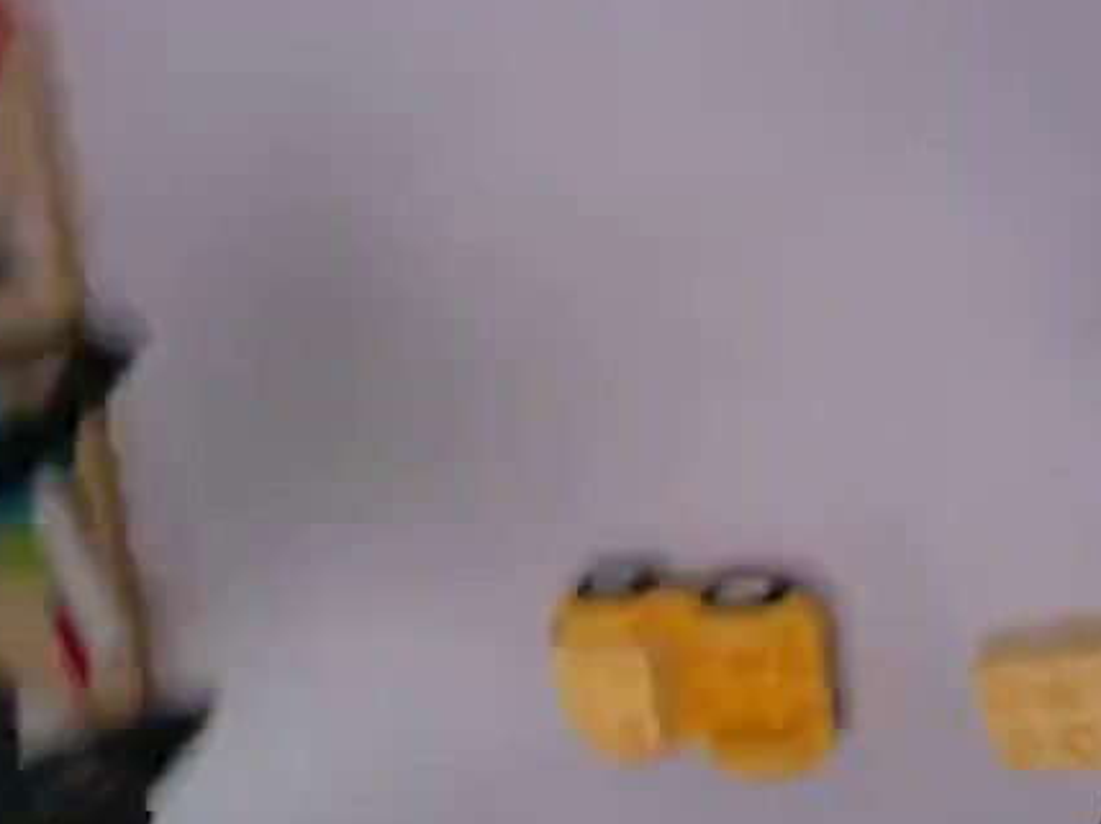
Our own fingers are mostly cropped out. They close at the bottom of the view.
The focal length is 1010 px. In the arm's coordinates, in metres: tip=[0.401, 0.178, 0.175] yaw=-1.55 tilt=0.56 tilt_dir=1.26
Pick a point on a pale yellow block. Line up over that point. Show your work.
Pale yellow block: at (1076, 691)
Spot straight below the gripper: (1033, 393)
Offset right in the picture ≈ 0.021 m
Offset up in the picture ≈ -0.075 m
Picture right, in the arm's axes = (cos(yaw), sin(yaw)) = (cos(-1.55), sin(-1.55)) = (0.021, -1.000)
Picture up, in the arm's axes = (-sin(yaw), cos(yaw)) = (1.000, 0.021)
Move = offset right × picture right + offset up × picture up = 0.021 × (0.021, -1.000) + (-0.075) × (1.000, 0.021) = (-0.075, -0.023) m
Target = tip + move = (0.401, 0.178) + (-0.075, -0.023) = (0.326, 0.155) m
Distance to move = √((-0.075)² + (-0.023)²) = 0.078 m
Lined up before moving (within 0.02 m)? 0.078 ≥ 0.02, so no
